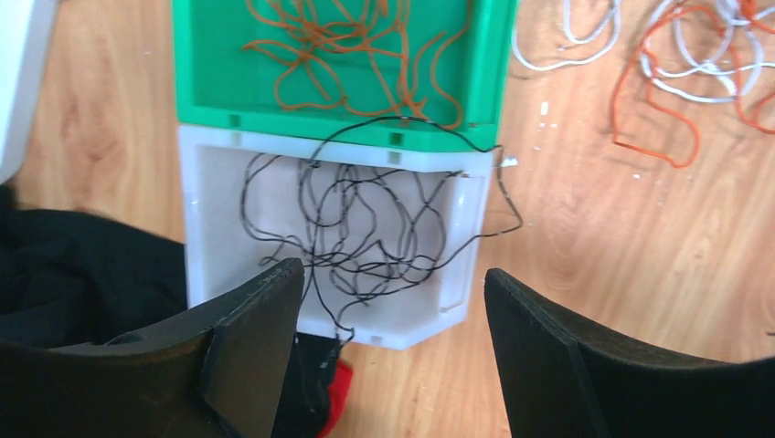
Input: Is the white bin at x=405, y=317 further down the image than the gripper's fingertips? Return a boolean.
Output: true
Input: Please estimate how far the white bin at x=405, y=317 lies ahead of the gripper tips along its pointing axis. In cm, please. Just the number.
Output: 3.6
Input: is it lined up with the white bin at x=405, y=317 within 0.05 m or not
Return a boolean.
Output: false
